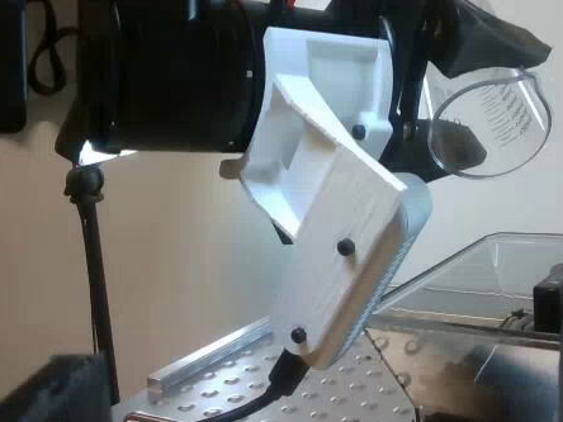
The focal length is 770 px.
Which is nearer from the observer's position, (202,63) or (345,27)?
(202,63)

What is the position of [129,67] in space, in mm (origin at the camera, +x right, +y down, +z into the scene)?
(-50, -48, 262)

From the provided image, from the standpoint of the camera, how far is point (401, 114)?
30.4 centimetres

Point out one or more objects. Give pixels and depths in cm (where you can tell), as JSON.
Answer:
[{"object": "measuring glass", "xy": [492, 117]}, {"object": "perforated metal plate", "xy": [320, 407], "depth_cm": 37.8}]

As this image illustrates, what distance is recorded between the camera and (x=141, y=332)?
5.628 feet

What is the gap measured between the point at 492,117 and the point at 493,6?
0.868 metres

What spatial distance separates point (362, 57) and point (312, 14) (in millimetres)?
26

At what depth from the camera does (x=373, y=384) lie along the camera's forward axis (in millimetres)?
400

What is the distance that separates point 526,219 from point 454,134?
33.88 inches

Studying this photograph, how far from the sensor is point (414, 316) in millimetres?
346

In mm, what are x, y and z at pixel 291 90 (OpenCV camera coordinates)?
(3, -40, 260)

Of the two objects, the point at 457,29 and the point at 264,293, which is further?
the point at 264,293

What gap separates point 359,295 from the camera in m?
0.256

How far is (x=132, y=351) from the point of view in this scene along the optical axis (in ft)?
5.707

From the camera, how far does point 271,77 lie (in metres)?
0.266

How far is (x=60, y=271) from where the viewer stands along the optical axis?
1938mm

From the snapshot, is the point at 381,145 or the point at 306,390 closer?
the point at 381,145

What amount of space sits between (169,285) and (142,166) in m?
0.255
